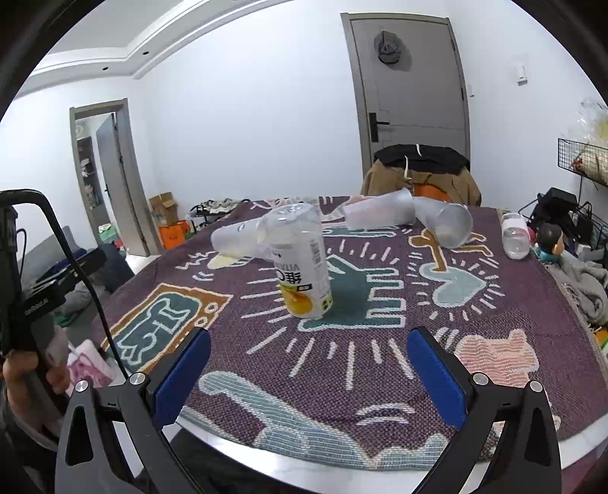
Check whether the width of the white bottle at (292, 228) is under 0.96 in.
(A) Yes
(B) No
(B)
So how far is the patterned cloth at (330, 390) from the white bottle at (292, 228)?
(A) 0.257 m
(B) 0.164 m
(B)
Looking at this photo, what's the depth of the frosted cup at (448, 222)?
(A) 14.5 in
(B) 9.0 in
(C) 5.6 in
(A)
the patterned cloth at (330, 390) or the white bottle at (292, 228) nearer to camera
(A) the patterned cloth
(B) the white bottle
(A)
